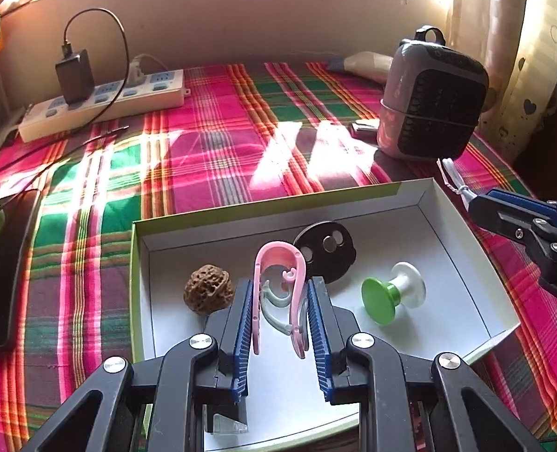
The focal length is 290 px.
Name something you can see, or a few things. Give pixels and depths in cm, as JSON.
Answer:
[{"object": "brown walnut", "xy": [207, 290], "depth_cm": 15.7}, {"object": "black disc", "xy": [327, 253], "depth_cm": 19.0}, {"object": "green-and-white knob", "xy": [392, 292], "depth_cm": 16.0}, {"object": "white power strip", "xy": [99, 103], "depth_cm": 28.8}, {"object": "pink plastic clip", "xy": [283, 260], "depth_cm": 12.0}, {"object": "shallow white box", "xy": [443, 223], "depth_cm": 21.7}]

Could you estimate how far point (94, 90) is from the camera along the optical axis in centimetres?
30.9

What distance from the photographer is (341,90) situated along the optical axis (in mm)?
394

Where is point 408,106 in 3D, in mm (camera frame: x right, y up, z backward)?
(122, 111, -233)

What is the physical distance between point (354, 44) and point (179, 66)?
338mm

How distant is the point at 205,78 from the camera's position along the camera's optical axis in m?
0.387

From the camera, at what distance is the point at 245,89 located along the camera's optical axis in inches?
14.48

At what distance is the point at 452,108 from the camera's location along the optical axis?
0.228 m

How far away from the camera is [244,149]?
27.6 centimetres

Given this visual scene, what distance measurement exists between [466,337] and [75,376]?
0.276m

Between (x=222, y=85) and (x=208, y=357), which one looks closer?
(x=208, y=357)

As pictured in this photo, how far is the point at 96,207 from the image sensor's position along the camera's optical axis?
217 millimetres

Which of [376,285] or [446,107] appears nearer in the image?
[376,285]

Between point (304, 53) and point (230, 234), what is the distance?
0.430m

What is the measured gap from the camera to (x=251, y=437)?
0.128m

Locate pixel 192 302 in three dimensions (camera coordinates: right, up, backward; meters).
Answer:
(-0.050, -0.044, -0.156)

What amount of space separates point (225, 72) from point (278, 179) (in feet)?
0.863

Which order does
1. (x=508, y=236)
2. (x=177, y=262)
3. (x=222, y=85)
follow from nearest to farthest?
(x=508, y=236) < (x=177, y=262) < (x=222, y=85)
